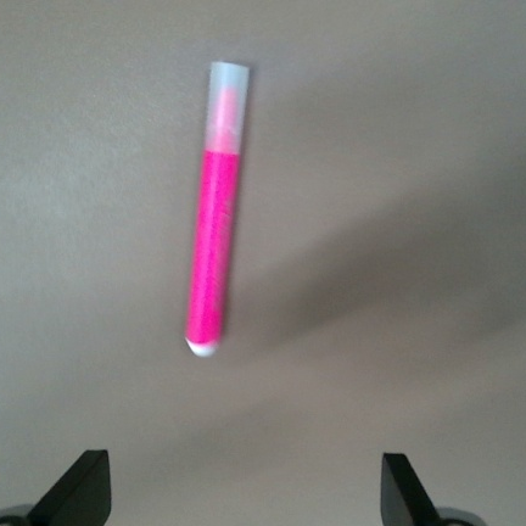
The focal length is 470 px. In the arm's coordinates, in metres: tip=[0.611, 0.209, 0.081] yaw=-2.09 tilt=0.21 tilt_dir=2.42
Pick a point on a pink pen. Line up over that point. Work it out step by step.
Pink pen: pixel (228, 82)
Where the gripper would land: (265, 359)
Offset right in the image: about -0.011 m
Offset up in the image: about 0.131 m
Image right, in the arm's axes = (cos(yaw), sin(yaw)) = (cos(-2.09), sin(-2.09)) = (-0.496, -0.868)
Image up, in the arm's axes = (-sin(yaw), cos(yaw)) = (0.868, -0.496)
Move = offset right * image right + offset up * image up = -0.011 * (-0.496, -0.868) + 0.131 * (0.868, -0.496) = (0.119, -0.055) m
New position = tip + move = (0.611, 0.209) + (0.119, -0.055) = (0.730, 0.154) m
Length of the move = sqrt(0.119^2 + (-0.055)^2) = 0.131 m
Lined up before moving (within 0.02 m)? 0.131 >= 0.02, so no
